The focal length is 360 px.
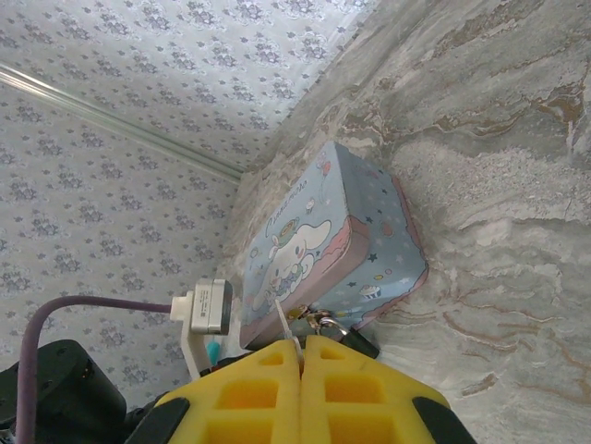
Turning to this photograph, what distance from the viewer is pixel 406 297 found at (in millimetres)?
274

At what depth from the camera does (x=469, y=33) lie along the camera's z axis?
32.0 cm

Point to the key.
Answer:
(284,322)

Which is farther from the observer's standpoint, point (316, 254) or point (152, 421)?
point (316, 254)

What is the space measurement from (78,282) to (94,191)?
0.205 meters

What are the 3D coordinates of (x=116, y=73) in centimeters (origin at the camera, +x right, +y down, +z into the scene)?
(-37.8, -31.2, 75.1)

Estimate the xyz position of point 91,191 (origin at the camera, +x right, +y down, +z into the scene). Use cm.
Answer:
(-45.2, -6.7, 79.0)

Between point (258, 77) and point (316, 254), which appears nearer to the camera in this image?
point (316, 254)

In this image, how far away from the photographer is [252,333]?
314mm

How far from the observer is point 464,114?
0.949 feet

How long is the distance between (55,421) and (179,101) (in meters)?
0.718

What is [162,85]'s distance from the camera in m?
0.764

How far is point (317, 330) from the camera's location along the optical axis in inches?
11.23

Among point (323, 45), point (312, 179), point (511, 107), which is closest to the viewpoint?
point (511, 107)

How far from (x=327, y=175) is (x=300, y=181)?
0.160 ft

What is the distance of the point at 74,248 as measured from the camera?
735 mm

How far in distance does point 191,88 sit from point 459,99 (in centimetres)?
61.1

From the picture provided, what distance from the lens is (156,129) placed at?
34.93 inches
